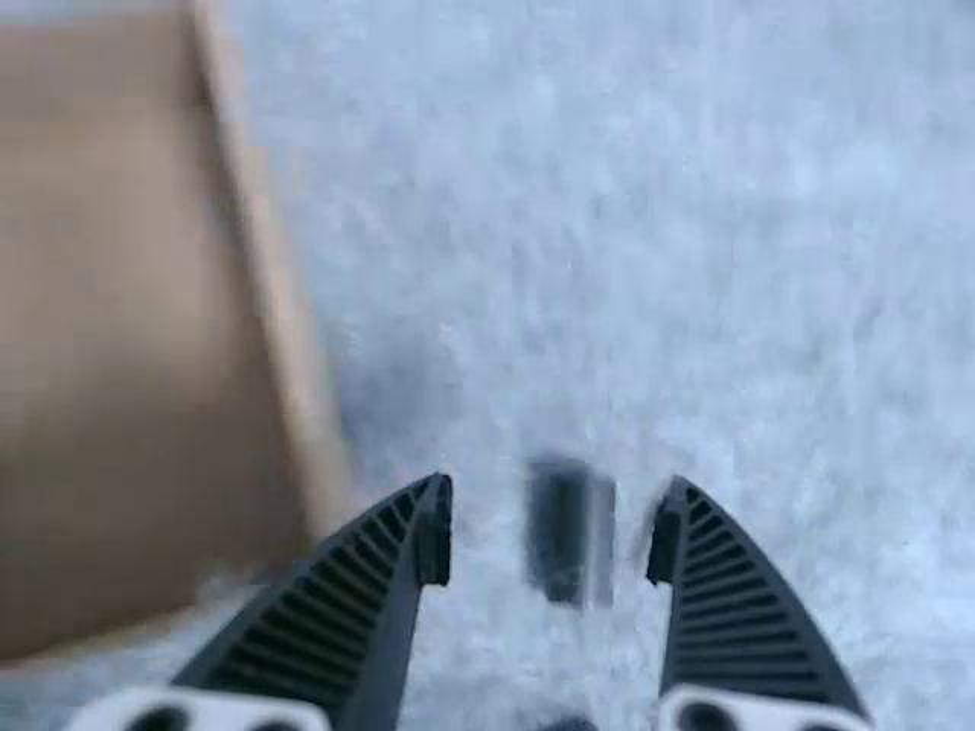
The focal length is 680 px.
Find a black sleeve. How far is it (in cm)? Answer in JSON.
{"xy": [570, 524], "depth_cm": 19.1}
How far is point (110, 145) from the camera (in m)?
0.22
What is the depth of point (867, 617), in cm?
19.7
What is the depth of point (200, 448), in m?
0.19
